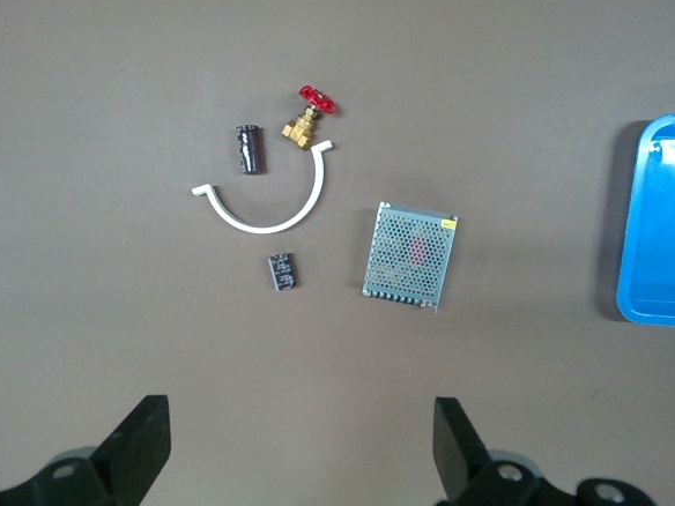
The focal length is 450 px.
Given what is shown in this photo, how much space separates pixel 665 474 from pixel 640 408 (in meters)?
0.105

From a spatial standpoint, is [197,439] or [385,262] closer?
[385,262]

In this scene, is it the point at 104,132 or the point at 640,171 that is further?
the point at 104,132

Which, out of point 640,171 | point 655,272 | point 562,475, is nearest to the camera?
point 640,171

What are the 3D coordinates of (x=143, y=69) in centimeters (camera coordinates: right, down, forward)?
(-26.6, -25.1, 60.5)

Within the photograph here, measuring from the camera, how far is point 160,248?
0.640 metres

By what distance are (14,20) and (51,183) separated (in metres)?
0.225

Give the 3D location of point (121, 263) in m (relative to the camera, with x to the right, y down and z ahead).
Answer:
(-0.315, 0.016, 0.647)

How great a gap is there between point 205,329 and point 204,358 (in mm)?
45

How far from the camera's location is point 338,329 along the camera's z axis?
0.641 m

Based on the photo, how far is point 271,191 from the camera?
0.619m

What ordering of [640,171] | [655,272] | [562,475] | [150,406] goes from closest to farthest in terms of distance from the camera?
[150,406] < [640,171] < [655,272] < [562,475]

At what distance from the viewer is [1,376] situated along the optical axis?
2.244 ft

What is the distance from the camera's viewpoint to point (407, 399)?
2.131ft

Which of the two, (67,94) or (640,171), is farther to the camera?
(67,94)

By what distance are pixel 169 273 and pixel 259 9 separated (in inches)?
15.05

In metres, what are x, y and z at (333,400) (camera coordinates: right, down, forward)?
(-0.006, 0.216, 0.657)

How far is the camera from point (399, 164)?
60.3 centimetres

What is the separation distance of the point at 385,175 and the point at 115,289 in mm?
427

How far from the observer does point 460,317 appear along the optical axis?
0.628 meters

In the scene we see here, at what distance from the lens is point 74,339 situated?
26.30 inches

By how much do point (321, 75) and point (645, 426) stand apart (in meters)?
0.664

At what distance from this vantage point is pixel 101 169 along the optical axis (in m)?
0.628
